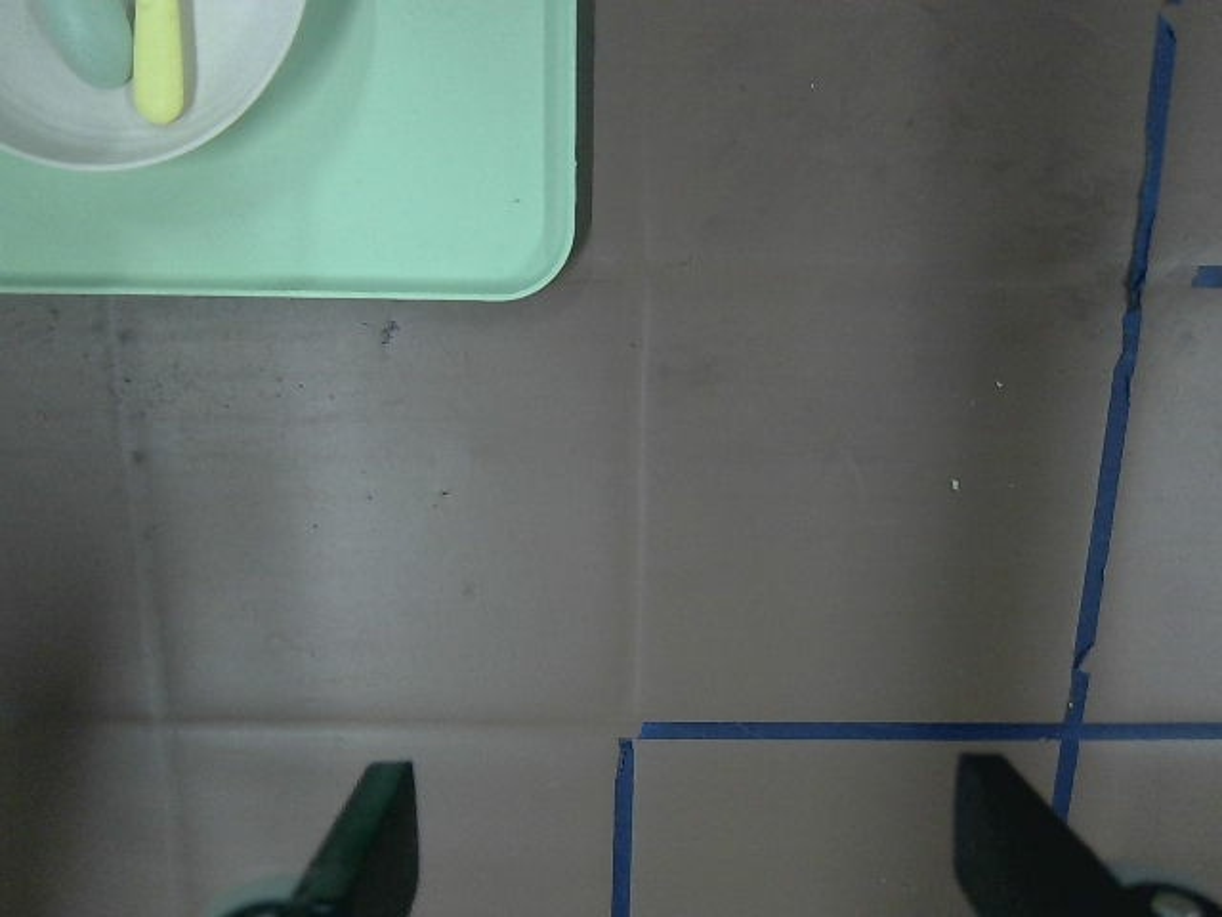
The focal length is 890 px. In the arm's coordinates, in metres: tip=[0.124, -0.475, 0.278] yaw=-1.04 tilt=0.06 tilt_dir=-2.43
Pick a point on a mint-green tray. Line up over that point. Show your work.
Mint-green tray: at (401, 167)
Spot straight below the gripper: (637, 487)
Gap right in the picture ≈ -0.102 m
Gap up in the picture ≈ 0.152 m
Picture right, in the arm's axes = (cos(yaw), sin(yaw)) = (cos(-1.04), sin(-1.04)) = (0.506, -0.862)
Picture up, in the arm's axes = (-sin(yaw), cos(yaw)) = (0.862, 0.506)
Move = gap right × picture right + gap up × picture up = -0.102 × (0.506, -0.862) + 0.152 × (0.862, 0.506) = (0.079, 0.165) m
New position = tip + move = (0.124, -0.475) + (0.079, 0.165) = (0.203, -0.310) m
Length of the move = √(0.079² + 0.165²) = 0.183 m
Lined up before moving (within 0.02 m)? 0.183 ≥ 0.02, so no
